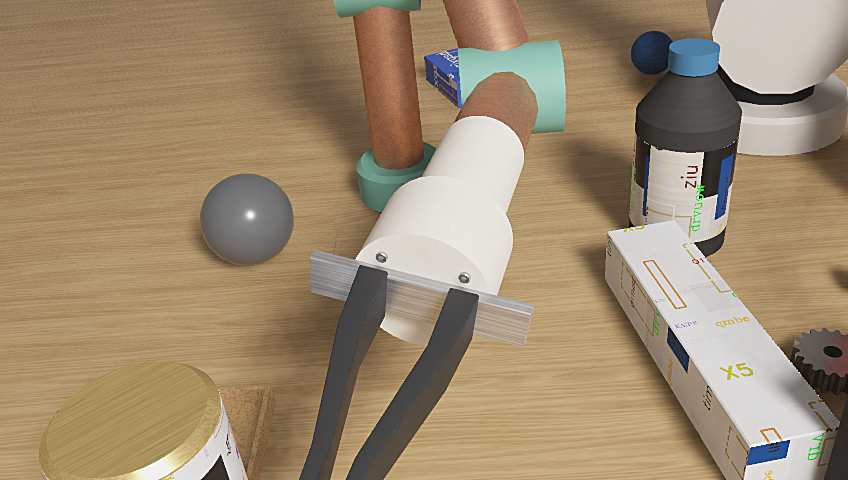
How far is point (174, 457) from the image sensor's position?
27.6cm

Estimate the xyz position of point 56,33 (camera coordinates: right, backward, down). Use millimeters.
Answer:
(-513, -1108, -288)

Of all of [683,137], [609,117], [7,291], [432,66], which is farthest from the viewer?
[432,66]

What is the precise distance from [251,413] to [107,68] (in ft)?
2.184

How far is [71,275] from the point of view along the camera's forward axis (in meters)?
0.596

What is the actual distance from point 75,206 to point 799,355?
573 mm

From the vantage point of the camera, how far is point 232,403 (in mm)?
461

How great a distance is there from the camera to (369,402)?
457mm

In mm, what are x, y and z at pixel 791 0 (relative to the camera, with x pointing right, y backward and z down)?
(269, -581, -176)

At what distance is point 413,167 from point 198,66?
1.469ft

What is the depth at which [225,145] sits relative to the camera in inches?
29.85

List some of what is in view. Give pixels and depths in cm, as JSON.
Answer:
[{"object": "bottle", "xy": [686, 147], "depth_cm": 49.4}]

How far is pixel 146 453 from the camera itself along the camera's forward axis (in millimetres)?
276

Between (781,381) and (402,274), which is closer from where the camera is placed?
(402,274)

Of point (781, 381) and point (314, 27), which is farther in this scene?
point (314, 27)

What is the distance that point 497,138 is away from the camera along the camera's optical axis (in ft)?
1.252

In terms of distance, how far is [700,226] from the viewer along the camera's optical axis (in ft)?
1.724

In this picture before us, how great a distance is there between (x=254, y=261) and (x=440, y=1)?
0.623 m
